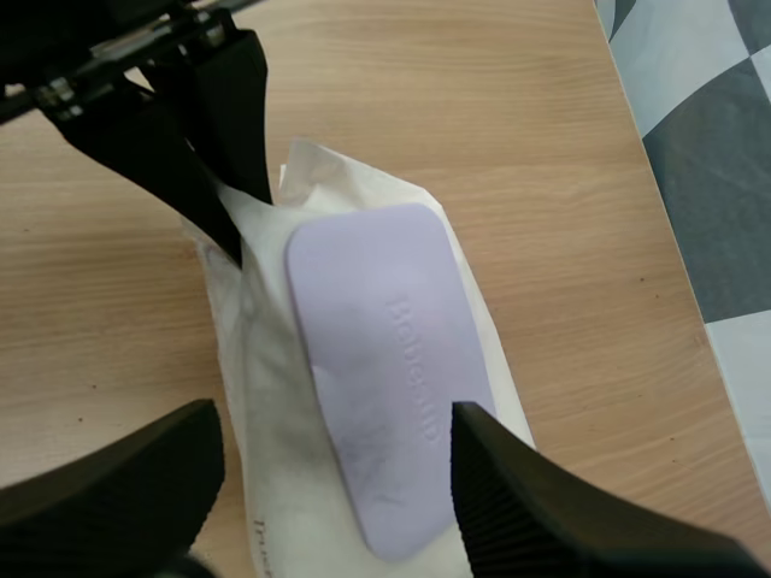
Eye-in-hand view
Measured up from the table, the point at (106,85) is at 5.0 in.
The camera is 9.4 in above the table.
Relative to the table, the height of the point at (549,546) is 7.0 in.
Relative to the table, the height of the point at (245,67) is 4.9 in.
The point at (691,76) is 1.6 in above the table.
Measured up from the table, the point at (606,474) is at 0.0 in.
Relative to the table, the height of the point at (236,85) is 4.8 in.
